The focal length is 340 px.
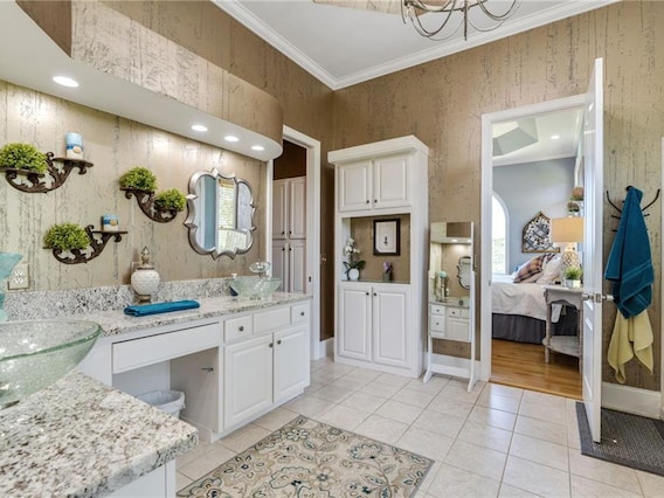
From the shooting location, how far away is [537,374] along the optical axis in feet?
11.4

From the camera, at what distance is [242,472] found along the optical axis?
1918 mm

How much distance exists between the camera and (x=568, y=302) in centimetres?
377

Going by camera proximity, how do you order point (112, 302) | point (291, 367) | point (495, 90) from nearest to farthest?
point (112, 302)
point (291, 367)
point (495, 90)

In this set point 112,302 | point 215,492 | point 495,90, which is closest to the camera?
point 215,492

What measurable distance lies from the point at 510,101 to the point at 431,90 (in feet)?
2.62

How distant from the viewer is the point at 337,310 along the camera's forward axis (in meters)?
3.82

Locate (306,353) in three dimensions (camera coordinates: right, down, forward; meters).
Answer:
(-0.22, 0.89, 2.94)

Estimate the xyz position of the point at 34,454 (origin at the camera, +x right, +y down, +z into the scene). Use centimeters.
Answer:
(-55, 38, 63)

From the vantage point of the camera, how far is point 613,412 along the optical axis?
2734 millimetres

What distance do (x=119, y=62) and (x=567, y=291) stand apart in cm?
438

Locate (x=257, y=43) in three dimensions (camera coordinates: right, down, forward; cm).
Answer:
(-70, -193, 324)

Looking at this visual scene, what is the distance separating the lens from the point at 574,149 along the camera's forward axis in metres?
6.13

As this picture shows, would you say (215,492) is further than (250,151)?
No

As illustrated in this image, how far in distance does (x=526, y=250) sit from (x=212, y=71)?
21.1ft

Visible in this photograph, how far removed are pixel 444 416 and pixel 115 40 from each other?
3.18m

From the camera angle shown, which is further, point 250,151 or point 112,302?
point 250,151

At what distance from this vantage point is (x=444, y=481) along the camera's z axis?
1873mm

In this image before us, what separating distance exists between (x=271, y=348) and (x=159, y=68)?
196cm

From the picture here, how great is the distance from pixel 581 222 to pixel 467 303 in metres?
1.99

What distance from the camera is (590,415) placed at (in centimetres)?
232

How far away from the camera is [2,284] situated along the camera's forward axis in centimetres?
174

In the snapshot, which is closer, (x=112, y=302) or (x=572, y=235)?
(x=112, y=302)
